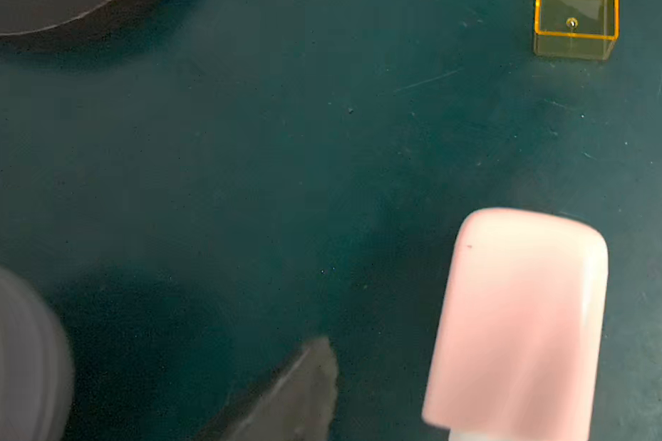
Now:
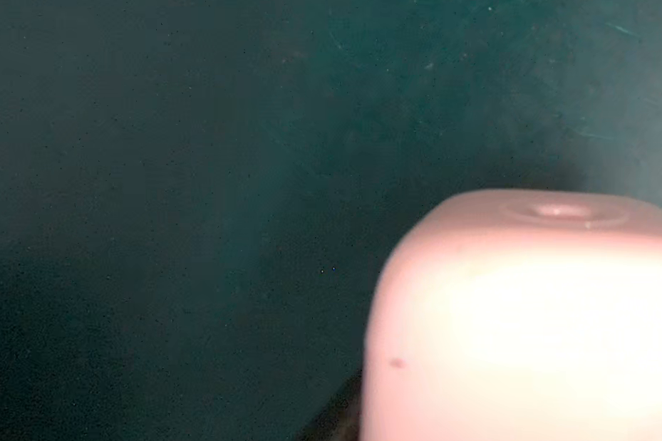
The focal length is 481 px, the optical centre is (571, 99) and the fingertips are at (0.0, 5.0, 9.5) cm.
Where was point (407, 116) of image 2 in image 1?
[462, 191]
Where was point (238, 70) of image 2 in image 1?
[373, 155]
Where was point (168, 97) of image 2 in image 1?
[332, 166]
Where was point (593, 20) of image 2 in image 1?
[572, 148]
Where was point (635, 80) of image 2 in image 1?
[594, 184]
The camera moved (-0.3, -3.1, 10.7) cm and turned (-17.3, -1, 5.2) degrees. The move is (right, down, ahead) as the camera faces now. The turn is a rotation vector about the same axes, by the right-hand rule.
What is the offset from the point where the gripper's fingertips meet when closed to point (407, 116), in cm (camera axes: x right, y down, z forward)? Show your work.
Match in image 1: (462, 191)
Lens distortion: small
Corrected for the turn = (462, 191) rotated by (17.3, 1, -5.2) degrees = (474, 54)
Parallax in x = 474 - 407 = 67 px
Pixels from centre = 474 - 571 = -97 px
Depth = (focal length · move right - pixels from centre · move ahead) / parallax = (481 · (-0.3) - (-97) · 10.7) / 67 = (-144.3 - (-1037.9)) / 67 = 893.6 / 67 = 13.3 cm
Right of the camera = (x - centre x) · depth / focal length = (407 - 571) · 13.3 / 481 = -4.5 cm
Down from the camera = (y - centre y) · depth / focal length = (116 - 99) · 13.3 / 481 = 0.5 cm
From the fingertips = (right, down, depth) - fingertips = (-4.5, 0.5, 13.3) - (0.0, 5.0, 9.5) = (-4.5, -4.5, 3.8) cm
Would the fingertips close on that exact spot? no
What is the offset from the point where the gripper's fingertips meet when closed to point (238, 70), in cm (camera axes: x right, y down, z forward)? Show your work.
Match in image 1: (373, 155)
Lens distortion: small
Corrected for the turn = (373, 155) rotated by (17.3, 1, -5.2) degrees = (381, 26)
Parallax in x = 381 - 238 = 143 px
Pixels from centre = 381 - 571 = -190 px
Depth = (focal length · move right - pixels from centre · move ahead) / parallax = (481 · (-0.3) - (-190) · 10.7) / 143 = (-144.3 - (-2033)) / 143 = 1888.7 / 143 = 13.2 cm
Right of the camera = (x - centre x) · depth / focal length = (238 - 571) · 13.2 / 481 = -9.1 cm
Down from the camera = (y - centre y) · depth / focal length = (70 - 99) · 13.2 / 481 = -0.8 cm
From the fingertips = (right, down, depth) - fingertips = (-9.1, -0.8, 13.2) - (0.0, 5.0, 9.5) = (-9.1, -5.8, 3.7) cm
Would the fingertips close on that exact spot? no
